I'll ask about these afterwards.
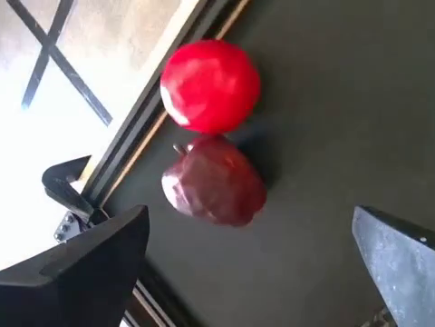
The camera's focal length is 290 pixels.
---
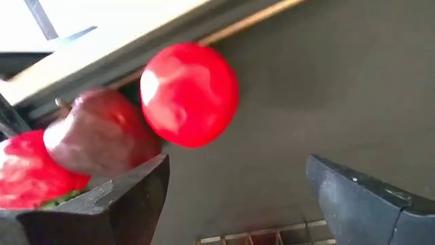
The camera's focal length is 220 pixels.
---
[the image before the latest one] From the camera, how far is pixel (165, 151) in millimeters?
About 285 millimetres from the camera.

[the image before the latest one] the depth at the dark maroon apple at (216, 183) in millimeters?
The camera is 203 millimetres from the dark maroon apple at (216, 183).

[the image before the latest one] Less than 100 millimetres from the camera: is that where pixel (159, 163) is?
no

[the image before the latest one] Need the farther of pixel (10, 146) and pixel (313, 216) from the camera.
Pixel (10, 146) sits farther back.

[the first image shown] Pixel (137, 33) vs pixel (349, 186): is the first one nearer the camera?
no

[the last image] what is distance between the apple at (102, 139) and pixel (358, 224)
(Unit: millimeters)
About 144 millimetres, straight-line.

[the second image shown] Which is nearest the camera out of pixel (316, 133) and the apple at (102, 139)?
I'd say the apple at (102, 139).

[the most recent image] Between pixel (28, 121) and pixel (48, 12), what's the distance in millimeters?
Close to 96 millimetres.

